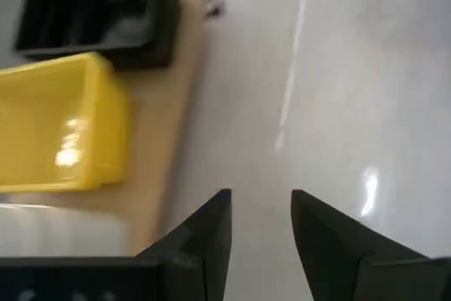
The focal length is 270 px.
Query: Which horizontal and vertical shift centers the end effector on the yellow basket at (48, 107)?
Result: Left by 8.9 inches, up by 0.0 inches.
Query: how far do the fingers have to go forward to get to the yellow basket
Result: 8.1 inches.
